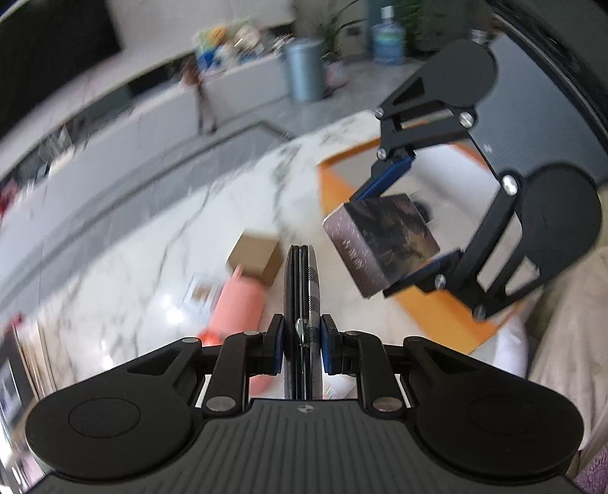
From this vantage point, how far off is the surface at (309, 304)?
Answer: around 136 mm
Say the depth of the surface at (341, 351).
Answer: around 104 mm
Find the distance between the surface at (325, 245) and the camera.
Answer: around 446 mm
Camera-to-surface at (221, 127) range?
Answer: around 1511 mm
